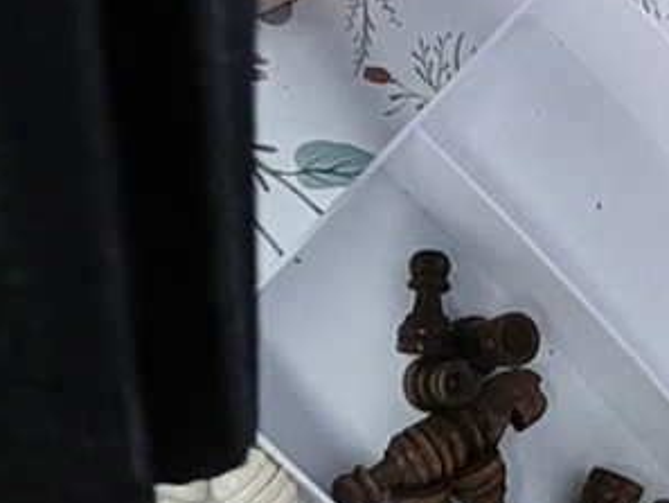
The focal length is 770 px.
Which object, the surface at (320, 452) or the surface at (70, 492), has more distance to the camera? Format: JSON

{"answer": "surface at (320, 452)"}

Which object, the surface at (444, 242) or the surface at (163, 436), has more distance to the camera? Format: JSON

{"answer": "surface at (444, 242)"}

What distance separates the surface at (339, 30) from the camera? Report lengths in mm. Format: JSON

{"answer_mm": 224}

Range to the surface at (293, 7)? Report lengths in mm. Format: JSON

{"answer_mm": 222}

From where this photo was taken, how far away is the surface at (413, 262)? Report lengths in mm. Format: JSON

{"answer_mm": 206}

